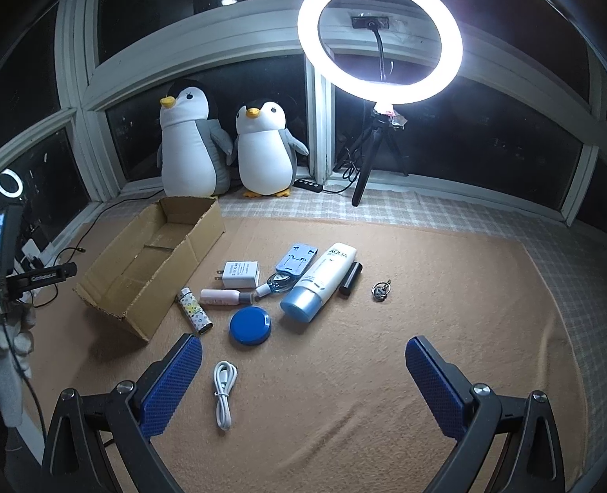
Seen from the camera, the white charger located at (x=240, y=274) lies at a depth of 32 cm.
By my estimate, the blue phone stand located at (x=295, y=261) is 34 cm from the camera.
In this photo, of the black stick located at (x=350, y=278) and the blue round case located at (x=249, y=325), the one closer to the camera is the blue round case.
From the lens, the white-and-blue AQUA tube located at (x=320, y=282) is about 30 cm away.
From the viewpoint of this photo, the patterned lighter located at (x=193, y=312) is 29 cm away.
Between the point at (x=255, y=289) and the point at (x=276, y=123), the more distant from the lens is the point at (x=276, y=123).
The depth at the pink tube located at (x=221, y=298) is 30 cm.
